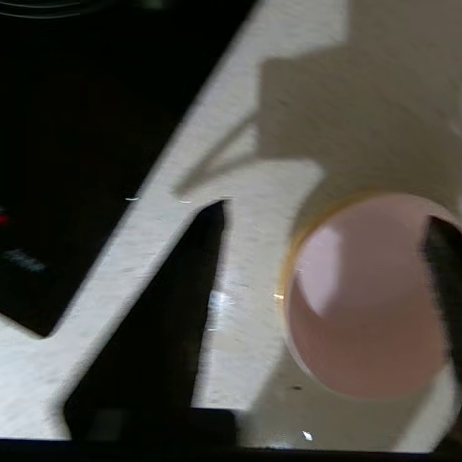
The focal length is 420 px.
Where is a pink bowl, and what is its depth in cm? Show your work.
Pixel: (366, 335)
Edges: (361, 398), (373, 196)
Apparent span = sqrt((373 - 361)^2 + (398 - 196)^2) = 202 px
Physical span ≈ 14.5 cm
Distance from the camera = focal length * physical span / apparent span = 420 * 14.5 / 202 = 30.1 cm
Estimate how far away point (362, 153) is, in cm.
28.0
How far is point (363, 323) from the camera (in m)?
0.302
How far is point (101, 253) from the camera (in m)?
0.277
